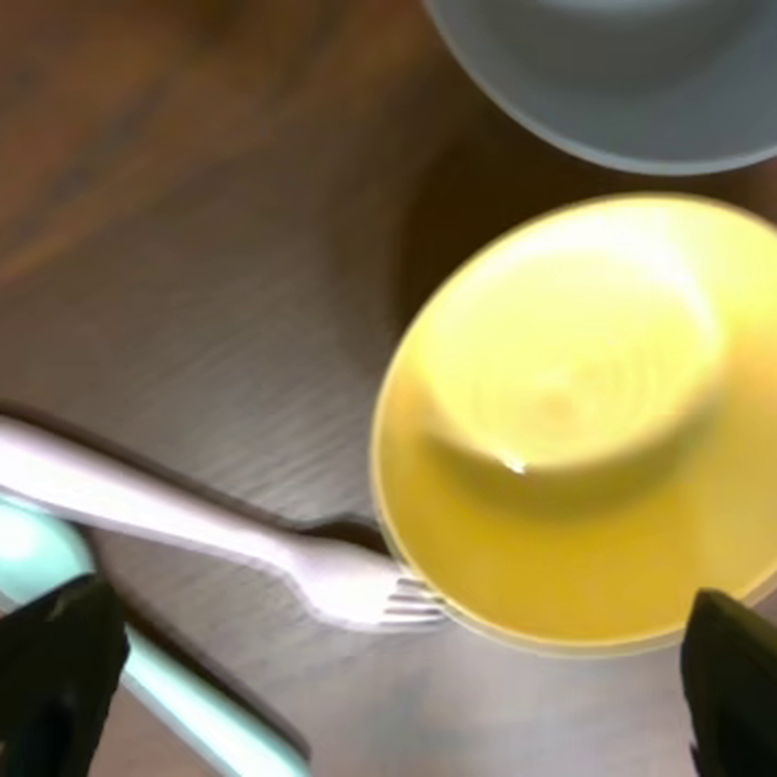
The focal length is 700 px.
- What forward advance puts the fingertips level with the yellow cup? Tell me briefly.
- Estimated 11.5 cm.
- tcp to the white plastic fork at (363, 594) along the approach axis, how far
Tell me briefly.
- 10.4 cm.
- I need the distance between the fingertips and the teal spoon. Tell me briefly.
- Something like 16.6 cm.
- Side of the yellow cup with respect to the end effector: left or right? Tell me briefly.
- My answer: right.
- Where does the white plastic fork sit laterally compared with the fingertips? Reply in plain English.
- Roughly 1.0 cm to the left for the white plastic fork.
